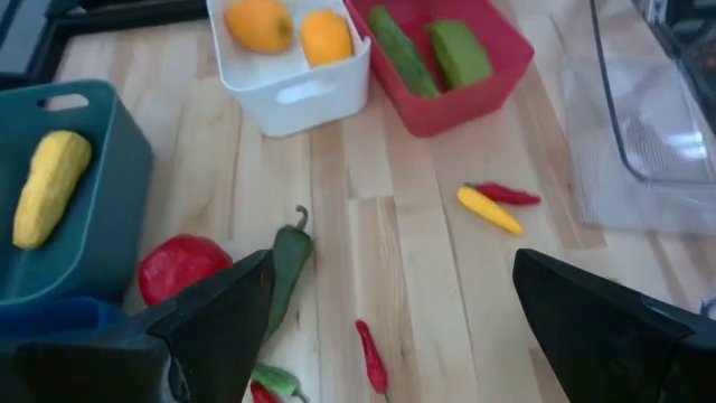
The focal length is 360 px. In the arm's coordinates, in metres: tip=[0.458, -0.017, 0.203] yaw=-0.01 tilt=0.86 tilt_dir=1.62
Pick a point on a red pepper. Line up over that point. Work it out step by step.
Red pepper: pixel (503, 195)
Going straight down, the gripper lands at: (394, 355)
Gap right in the image ≈ 0.105 m
Gap up in the image ≈ 0.131 m
Image right, in the arm's axes = (cos(yaw), sin(yaw)) = (cos(-0.01), sin(-0.01)) = (1.000, -0.010)
Image up, in the arm's axes = (-sin(yaw), cos(yaw)) = (0.010, 1.000)
Move = gap right × image right + gap up × image up = 0.105 × (1.000, -0.010) + 0.131 × (0.010, 1.000) = (0.106, 0.130) m
Goal = tip + move = (0.458, -0.017) + (0.106, 0.130) = (0.564, 0.113) m
Distance to move = √(0.106² + 0.130²) = 0.168 m
Lined up before the move (within 0.02 m)? 0.168 ≥ 0.02, so no
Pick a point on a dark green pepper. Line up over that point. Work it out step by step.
Dark green pepper: pixel (292, 241)
Going straight down, the gripper lands at: (394, 355)
Gap right in the image ≈ -0.081 m
Gap up in the image ≈ 0.084 m
Image right, in the arm's axes = (cos(yaw), sin(yaw)) = (cos(-0.01), sin(-0.01)) = (1.000, -0.010)
Image up, in the arm's axes = (-sin(yaw), cos(yaw)) = (0.010, 1.000)
Move = gap right × image right + gap up × image up = -0.081 × (1.000, -0.010) + 0.084 × (0.010, 1.000) = (-0.080, 0.085) m
Goal = tip + move = (0.458, -0.017) + (-0.080, 0.085) = (0.378, 0.068) m
Distance to move = √((-0.080)² + 0.085²) = 0.117 m
Lined up before the move (within 0.02 m)? 0.117 ≥ 0.02, so no
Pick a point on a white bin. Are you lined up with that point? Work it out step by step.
White bin: pixel (294, 95)
Going straight down, the gripper lands at: (394, 355)
Gap right in the image ≈ -0.083 m
Gap up in the image ≈ 0.217 m
Image right, in the arm's axes = (cos(yaw), sin(yaw)) = (cos(-0.01), sin(-0.01)) = (1.000, -0.010)
Image up, in the arm's axes = (-sin(yaw), cos(yaw)) = (0.010, 1.000)
Move = gap right × image right + gap up × image up = -0.083 × (1.000, -0.010) + 0.217 × (0.010, 1.000) = (-0.081, 0.218) m
Goal = tip + move = (0.458, -0.017) + (-0.081, 0.218) = (0.377, 0.201) m
Distance to move = √((-0.081)² + 0.218²) = 0.233 m
Lined up (within 0.02 m)? 0.233 ≥ 0.02, so no
